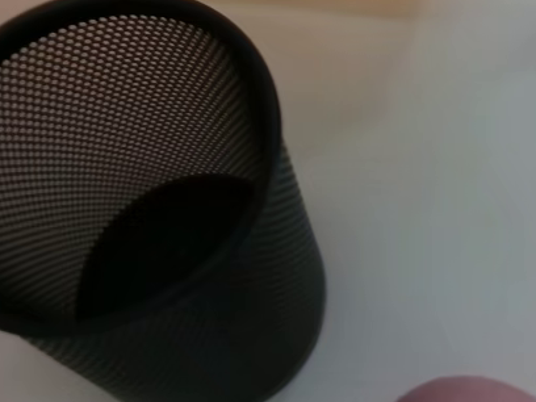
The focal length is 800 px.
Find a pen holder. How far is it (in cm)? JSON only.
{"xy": [101, 201], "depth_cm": 25.1}
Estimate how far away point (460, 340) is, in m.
0.244
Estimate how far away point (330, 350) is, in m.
0.247
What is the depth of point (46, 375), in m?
0.255
